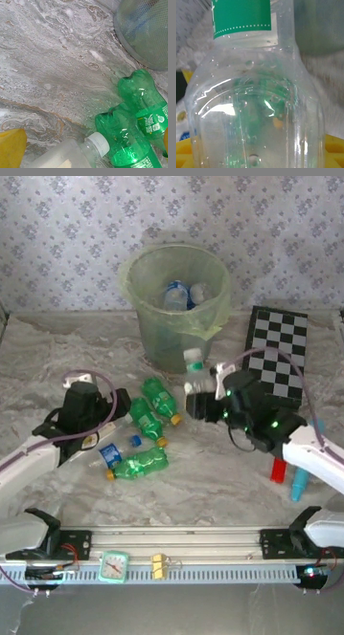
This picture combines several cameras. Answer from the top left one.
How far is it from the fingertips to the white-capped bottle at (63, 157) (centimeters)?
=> 6.7
